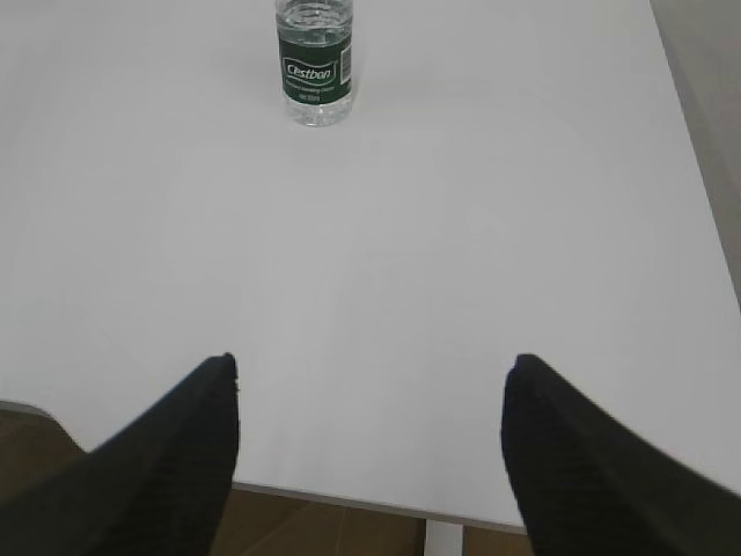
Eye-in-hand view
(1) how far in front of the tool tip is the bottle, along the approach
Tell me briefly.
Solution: 36.7 cm or so.
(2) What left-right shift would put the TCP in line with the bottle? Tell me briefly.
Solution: 3.4 cm left.
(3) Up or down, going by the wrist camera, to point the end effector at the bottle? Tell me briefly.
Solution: It has to go up to point at the bottle.
